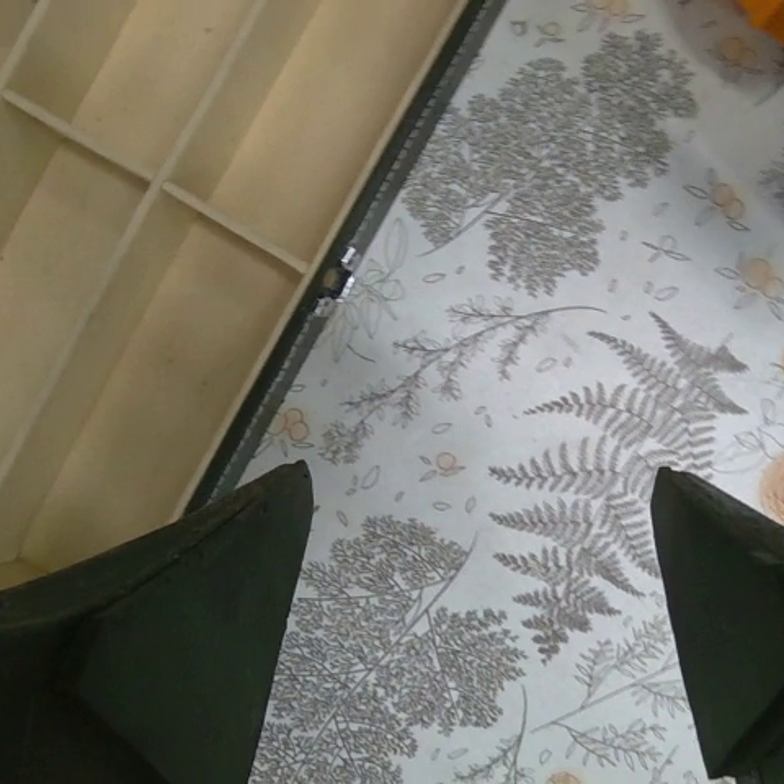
From the fingertips, the distance to the floral-print table cover near 608,322 comes to 16.7 cm.
The off-center distance of the cream-lined wooden box near 30,314 from the gripper centerline is 17.8 cm to the left.
Projected onto the approach axis, the distance from the fingertips to the cream-lined wooden box near 30,314 comes to 11.9 cm.
